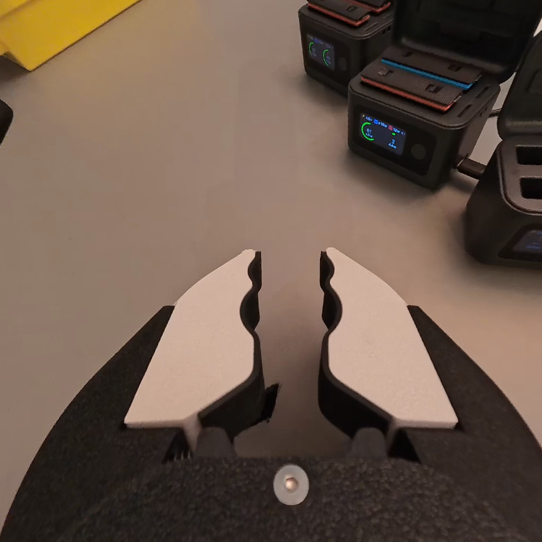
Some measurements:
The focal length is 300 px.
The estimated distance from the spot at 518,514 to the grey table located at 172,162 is 276 mm.
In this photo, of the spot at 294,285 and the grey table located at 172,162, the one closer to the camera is the spot at 294,285.
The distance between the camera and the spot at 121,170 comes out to 268 mm.
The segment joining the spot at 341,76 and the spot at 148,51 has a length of 254 mm.
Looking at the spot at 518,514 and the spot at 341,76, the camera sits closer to the spot at 518,514.
